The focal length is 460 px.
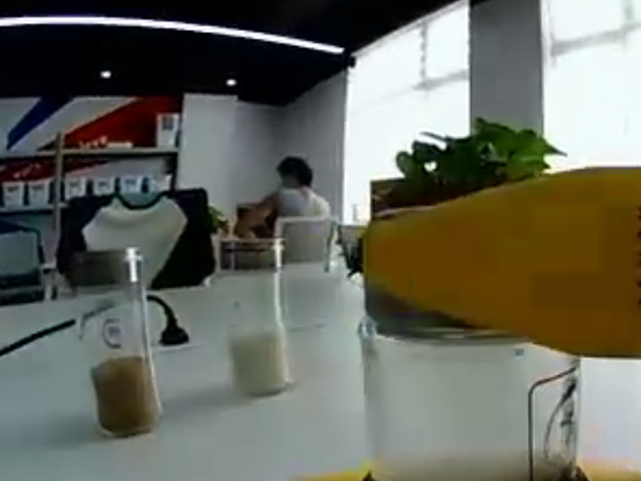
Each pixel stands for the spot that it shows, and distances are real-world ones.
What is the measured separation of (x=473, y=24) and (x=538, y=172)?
8.452 feet

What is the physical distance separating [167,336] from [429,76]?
11.076ft

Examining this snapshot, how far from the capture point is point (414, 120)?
3.571 metres

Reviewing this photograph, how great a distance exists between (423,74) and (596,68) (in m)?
1.550

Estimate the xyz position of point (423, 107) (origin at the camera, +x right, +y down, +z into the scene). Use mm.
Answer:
(776, -1073, 3484)

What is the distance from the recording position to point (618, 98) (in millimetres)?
2037

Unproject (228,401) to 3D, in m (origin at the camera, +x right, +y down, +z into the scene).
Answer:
(-0.080, 0.124, 0.346)

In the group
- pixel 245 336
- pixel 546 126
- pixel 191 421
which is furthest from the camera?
pixel 546 126

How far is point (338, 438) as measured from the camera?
0.886ft

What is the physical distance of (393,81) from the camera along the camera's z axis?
3.836 metres

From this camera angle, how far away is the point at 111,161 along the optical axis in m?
4.562

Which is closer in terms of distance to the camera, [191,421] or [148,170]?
[191,421]

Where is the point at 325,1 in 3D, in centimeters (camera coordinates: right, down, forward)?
(-9.5, -200.8, 352.5)

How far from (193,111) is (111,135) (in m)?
1.003

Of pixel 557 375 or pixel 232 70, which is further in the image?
pixel 232 70

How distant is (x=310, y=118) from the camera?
5.103 metres

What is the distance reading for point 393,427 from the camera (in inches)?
3.33

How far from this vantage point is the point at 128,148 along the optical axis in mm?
4577

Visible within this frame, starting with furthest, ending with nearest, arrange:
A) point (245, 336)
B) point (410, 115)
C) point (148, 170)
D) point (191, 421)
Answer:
1. point (148, 170)
2. point (410, 115)
3. point (245, 336)
4. point (191, 421)

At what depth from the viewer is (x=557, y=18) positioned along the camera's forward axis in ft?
7.775

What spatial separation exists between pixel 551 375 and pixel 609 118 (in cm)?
263.0

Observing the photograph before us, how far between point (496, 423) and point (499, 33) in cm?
321.3

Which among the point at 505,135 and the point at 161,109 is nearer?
the point at 505,135
